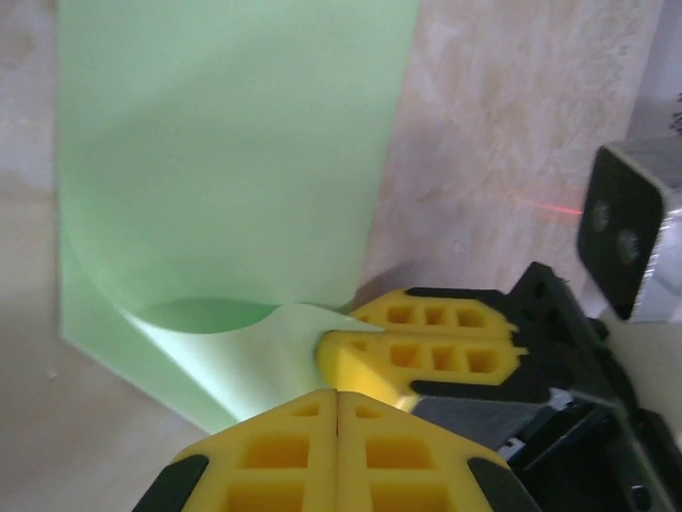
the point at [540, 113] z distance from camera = 268 millimeters
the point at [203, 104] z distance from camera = 96 millimeters
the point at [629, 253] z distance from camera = 110 millimeters
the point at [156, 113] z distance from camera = 89 millimeters
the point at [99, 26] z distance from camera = 77 millimeters
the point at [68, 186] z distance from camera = 80 millimeters
